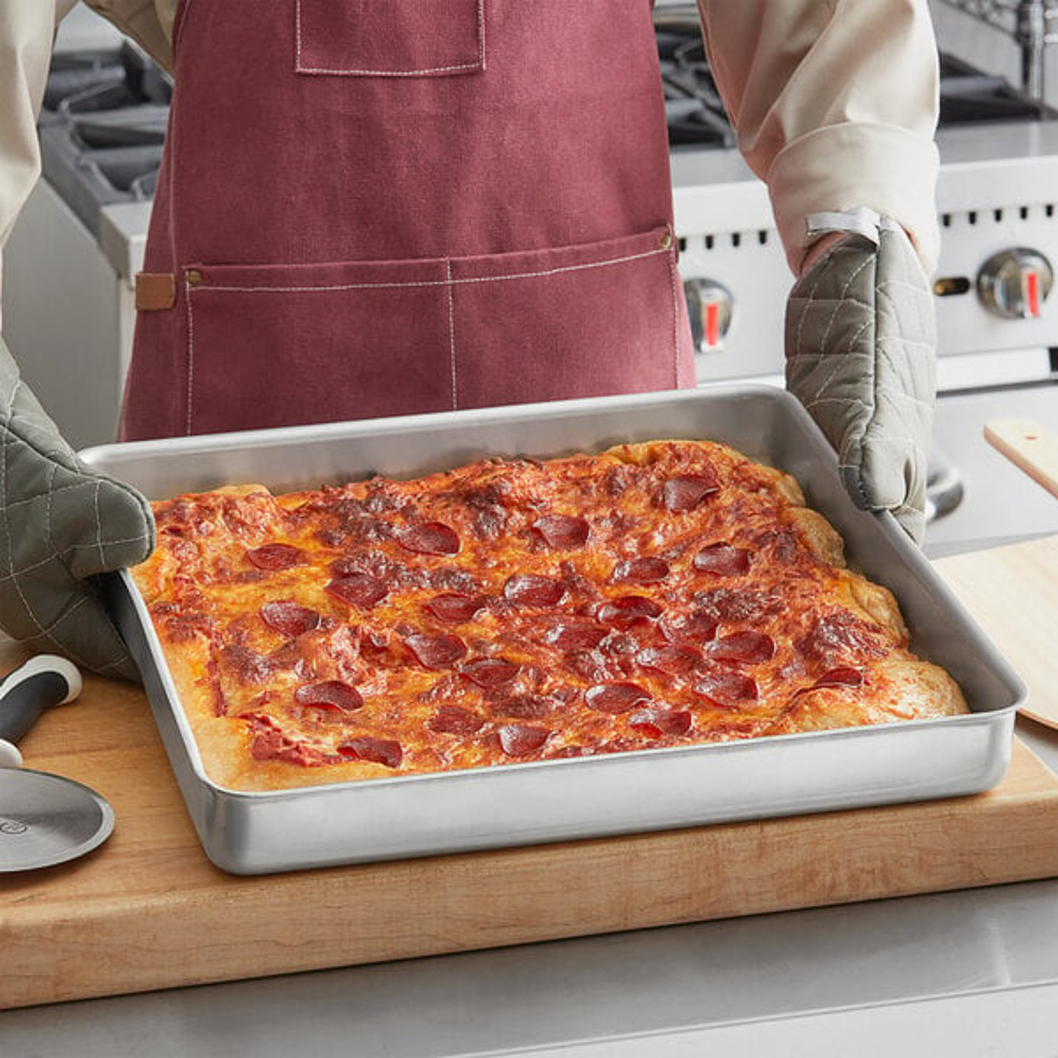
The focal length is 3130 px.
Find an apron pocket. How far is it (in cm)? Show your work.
Position in the image: (314, 344)
Endpoints: (187, 355), (448, 330)
Size in the image = √((448 − 187)² + (355 − 330)²) = 262 px
Physical size ≈ 16.7 cm
Distance from the camera = focal length × physical size ÷ size in the image = 3130 × 16.7 ÷ 262 = 199.5 cm
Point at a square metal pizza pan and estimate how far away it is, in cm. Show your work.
Position in the image: (610, 774)
Endpoints: (124, 633), (1020, 683)
Size in the image = √((1020 − 124)² + (683 − 633)²) = 897 px
Physical size ≈ 42.9 cm
Distance from the camera = focal length × physical size ÷ size in the image = 3130 × 42.9 ÷ 897 = 149.7 cm
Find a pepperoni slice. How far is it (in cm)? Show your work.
Position in the image: (330, 695)
Endpoints: (295, 693), (362, 699)
Size in the image = √((362 − 295)² + (699 − 693)²) = 67 px
Physical size ≈ 3.4 cm
Distance from the camera = focal length × physical size ÷ size in the image = 3130 × 3.4 ÷ 67 = 158.8 cm
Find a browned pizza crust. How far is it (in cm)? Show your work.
Position in the image: (522, 618)
Endpoints: (156, 625), (896, 610)
Size in the image = √((896 − 156)² + (625 − 610)²) = 740 px
Physical size ≈ 39.2 cm
Distance from the camera = focal length × physical size ÷ size in the image = 3130 × 39.2 ÷ 740 = 165.8 cm
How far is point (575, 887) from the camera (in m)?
1.484
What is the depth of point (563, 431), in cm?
183.2
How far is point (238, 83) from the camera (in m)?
1.965
